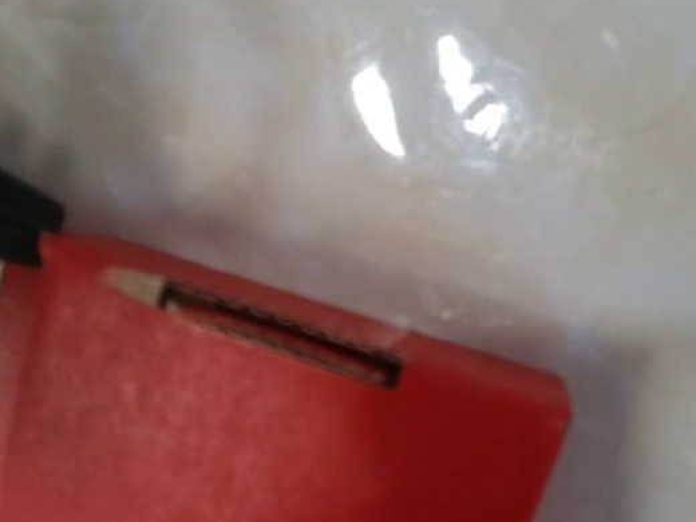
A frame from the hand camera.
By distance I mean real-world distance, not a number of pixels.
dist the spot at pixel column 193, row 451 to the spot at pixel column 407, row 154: 6 centimeters
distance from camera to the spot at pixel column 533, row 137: 11 centimeters
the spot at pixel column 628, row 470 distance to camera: 10 centimeters
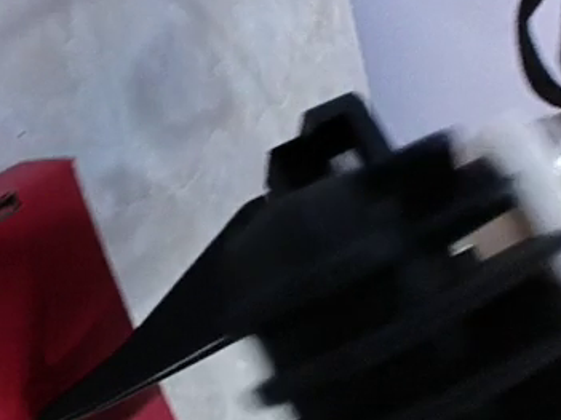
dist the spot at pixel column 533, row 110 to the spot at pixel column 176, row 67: 36 centimeters
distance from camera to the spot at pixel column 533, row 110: 47 centimeters
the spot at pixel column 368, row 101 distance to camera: 47 centimeters
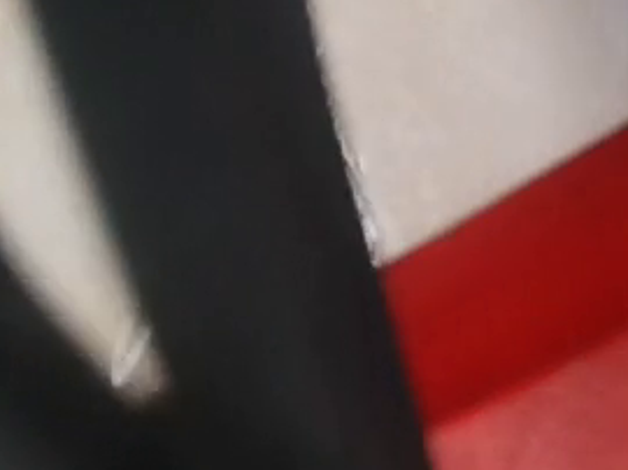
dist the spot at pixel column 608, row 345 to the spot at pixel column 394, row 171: 5 centimeters
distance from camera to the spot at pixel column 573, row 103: 13 centimeters
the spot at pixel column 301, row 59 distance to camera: 5 centimeters
